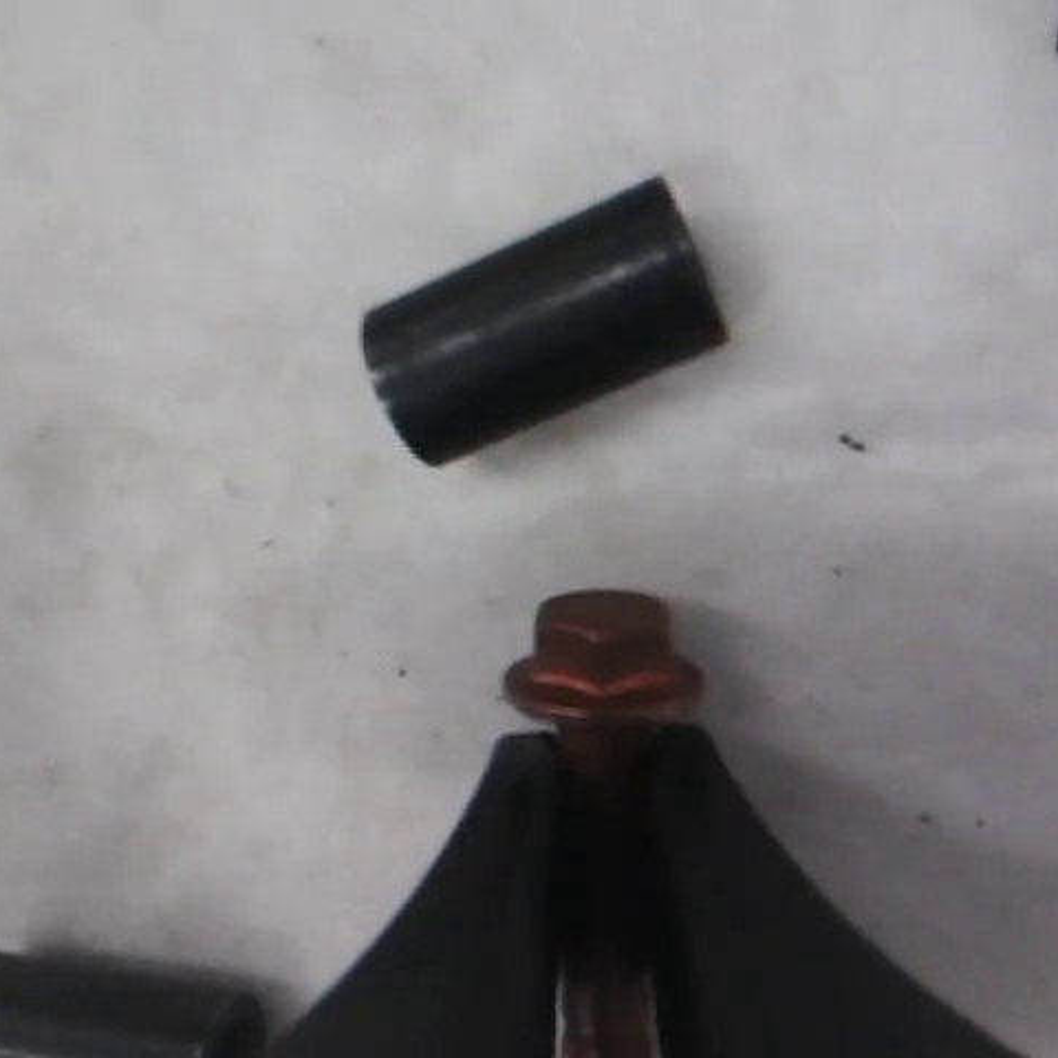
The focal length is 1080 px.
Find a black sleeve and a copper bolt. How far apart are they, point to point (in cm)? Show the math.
Black sleeve: pixel (543, 318), depth ≈ 10.6 cm
Copper bolt: pixel (602, 662), depth ≈ 10.9 cm
Offset across the image ≈ 3.5 cm
Depth offset = 10.9 - 10.6 = 0.3 cm
Distance = sqrt(offset across the image^2 + depth offset^2) = sqrt(3.5^2 + 0.3^2) = 3.5 cm
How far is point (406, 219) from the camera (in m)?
0.12
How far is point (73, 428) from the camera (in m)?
0.12
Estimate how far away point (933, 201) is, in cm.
11.2
